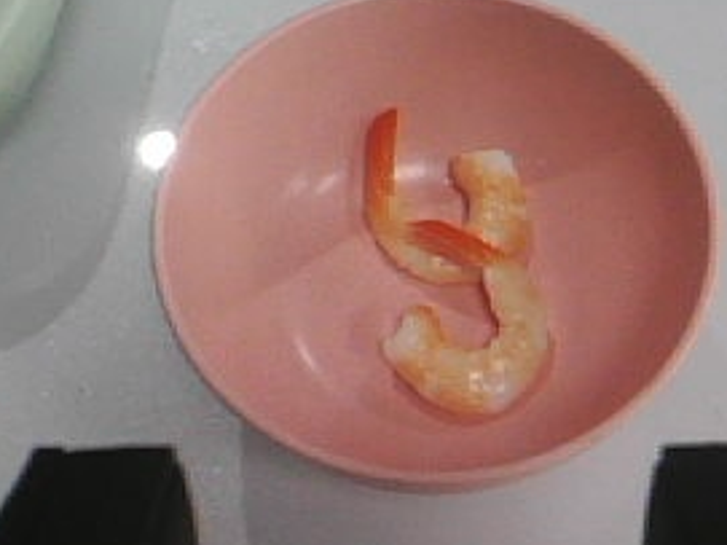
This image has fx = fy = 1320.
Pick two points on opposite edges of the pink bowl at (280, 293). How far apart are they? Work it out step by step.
Physical size ≈ 13.3 cm
Opposite edges: (156, 236), (714, 236)
Size in pixels = 714 - 156 = 558 px
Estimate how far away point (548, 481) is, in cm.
34.2
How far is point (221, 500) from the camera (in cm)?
34.2
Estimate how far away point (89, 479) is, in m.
0.108
